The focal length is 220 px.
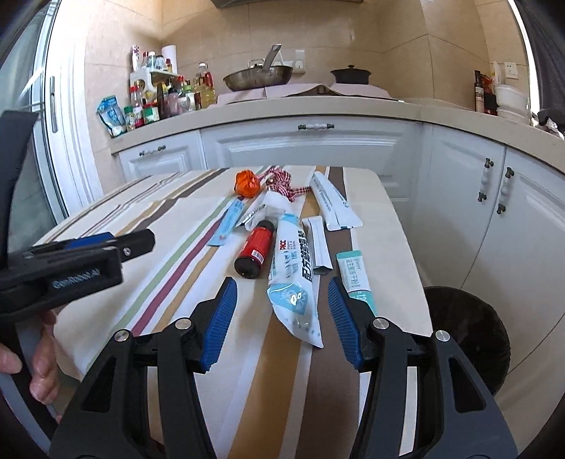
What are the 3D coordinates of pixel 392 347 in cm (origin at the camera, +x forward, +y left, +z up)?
(6.2, -3.9, -4.2)

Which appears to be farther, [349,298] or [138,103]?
[138,103]

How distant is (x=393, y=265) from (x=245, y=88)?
2.940 ft

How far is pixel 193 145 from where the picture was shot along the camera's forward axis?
676 mm

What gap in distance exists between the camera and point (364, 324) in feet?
0.26

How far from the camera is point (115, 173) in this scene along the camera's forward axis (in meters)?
0.68

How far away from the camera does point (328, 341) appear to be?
0.12m

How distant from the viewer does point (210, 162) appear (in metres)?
0.72

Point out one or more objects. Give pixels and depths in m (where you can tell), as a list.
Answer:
- white-blue toothpaste tube [291,272]: 0.153 m
- red bottle [255,247]: 0.188 m
- black bin [465,328]
- teal-tipped tube [355,272]: 0.169 m

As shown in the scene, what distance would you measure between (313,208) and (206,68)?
1.00 m

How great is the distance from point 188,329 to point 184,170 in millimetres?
764

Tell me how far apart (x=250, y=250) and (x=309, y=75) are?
1210 millimetres

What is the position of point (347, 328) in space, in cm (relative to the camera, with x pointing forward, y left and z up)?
(8.3, -2.7, -4.3)

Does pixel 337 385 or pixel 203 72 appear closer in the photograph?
pixel 337 385

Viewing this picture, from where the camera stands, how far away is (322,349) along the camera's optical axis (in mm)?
121

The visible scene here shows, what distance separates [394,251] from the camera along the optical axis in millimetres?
198

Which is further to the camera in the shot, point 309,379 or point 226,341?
point 226,341

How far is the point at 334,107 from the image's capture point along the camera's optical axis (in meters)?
0.61
